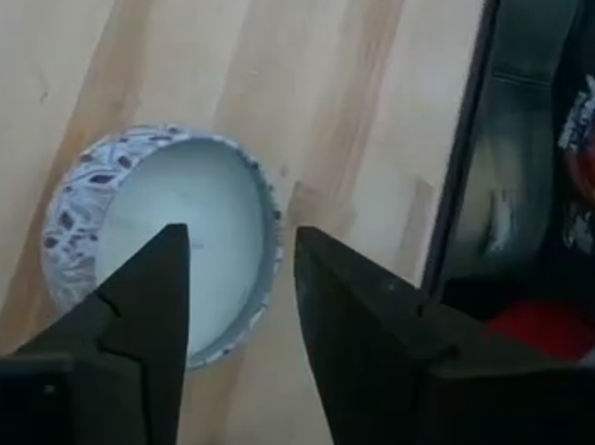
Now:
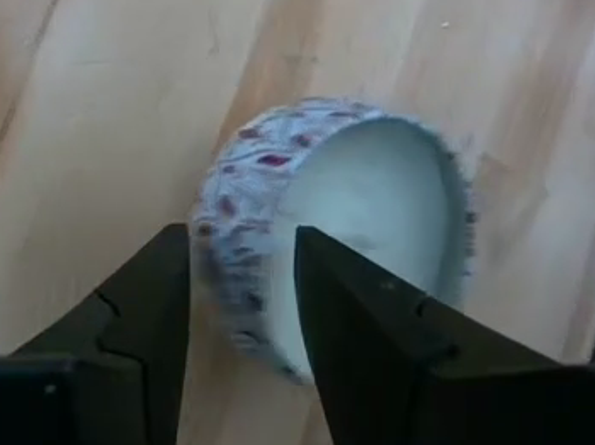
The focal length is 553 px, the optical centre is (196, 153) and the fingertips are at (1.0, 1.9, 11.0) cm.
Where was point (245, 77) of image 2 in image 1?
[75, 117]
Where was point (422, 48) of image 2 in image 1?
[235, 92]
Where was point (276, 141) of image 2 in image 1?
[105, 163]
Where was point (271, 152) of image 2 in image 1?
[100, 172]
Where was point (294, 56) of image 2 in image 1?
[120, 100]
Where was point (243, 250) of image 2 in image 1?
[78, 255]
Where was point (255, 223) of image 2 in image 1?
[85, 231]
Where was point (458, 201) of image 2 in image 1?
[267, 203]
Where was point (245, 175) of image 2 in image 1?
[80, 193]
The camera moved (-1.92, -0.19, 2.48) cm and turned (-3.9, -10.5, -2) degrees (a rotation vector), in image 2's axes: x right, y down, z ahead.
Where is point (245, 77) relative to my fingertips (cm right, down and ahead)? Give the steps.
Match in image 1: (75, 117)
Lens distortion: small
Corrected for the turn = (75, 117) rotated by (3.9, 10.5, 2) degrees = (180, 78)
Parallax in x = 180 - 245 = -65 px
Pixels from centre = 180 - 196 = -16 px
Depth = (focal length · move right - pixels from centre · move ahead) / parallax = (553 · (-1.92) - (-16) · 2.48) / (-65) = (-1061.76 - (-39.68)) / (-65) = -1022.08 / (-65) = 15.7 cm
Right of the camera = (x - centre x) · depth / focal length = (245 - 196) · 15.7 / 553 = 1.4 cm
Down from the camera = (y - centre y) · depth / focal length = (77 - 153) · 15.7 / 553 = -2.2 cm
Offset = (right, down, depth) - fingertips = (1.4, -2.2, 15.7) - (1.0, 1.9, 11.0) = (0.4, -4.1, 4.7) cm
Is that point where the fingertips would close? no
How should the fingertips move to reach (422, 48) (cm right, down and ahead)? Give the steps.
Match in image 1: (235, 92)
Lens distortion: small
Corrected for the turn = (235, 92) rotated by (3.9, 10.5, 2) degrees = (343, 54)
Parallax in x = 343 - 422 = -79 px
Pixels from centre = 343 - 196 = 147 px
Depth = (focal length · move right - pixels from centre · move ahead) / parallax = (553 · (-1.92) - 147 · 2.48) / (-79) = (-1061.76 - 364.56) / (-79) = -1426.32 / (-79) = 18.1 cm
Right of the camera = (x - centre x) · depth / focal length = (422 - 196) · 18.1 / 553 = 7.4 cm
Down from the camera = (y - centre y) · depth / focal length = (48 - 153) · 18.1 / 553 = -3.4 cm
Offset = (right, down, depth) - fingertips = (7.4, -3.4, 18.1) - (1.0, 1.9, 11.0) = (6.4, -5.3, 7.1) cm
Is that point where the fingertips would close? no
